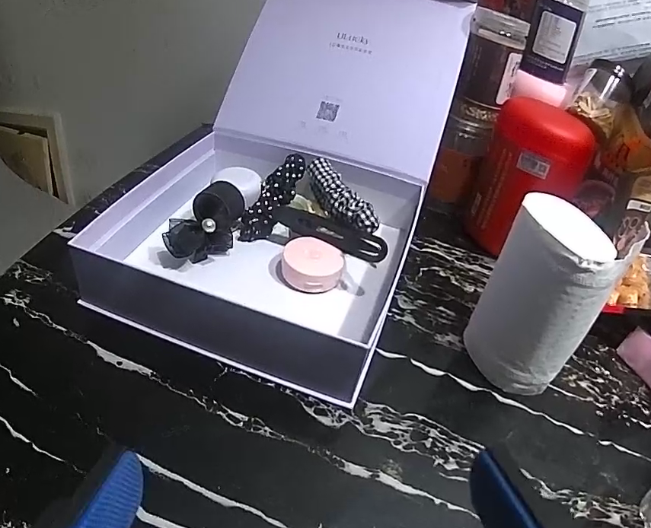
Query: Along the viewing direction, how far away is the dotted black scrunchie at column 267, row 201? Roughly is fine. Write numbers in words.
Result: seventeen inches
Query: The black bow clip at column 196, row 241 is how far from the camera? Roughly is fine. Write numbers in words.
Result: fourteen inches
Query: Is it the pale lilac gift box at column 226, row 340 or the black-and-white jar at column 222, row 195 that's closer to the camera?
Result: the pale lilac gift box
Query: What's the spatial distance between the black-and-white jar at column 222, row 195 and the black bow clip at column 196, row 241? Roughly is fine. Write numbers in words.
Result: two inches
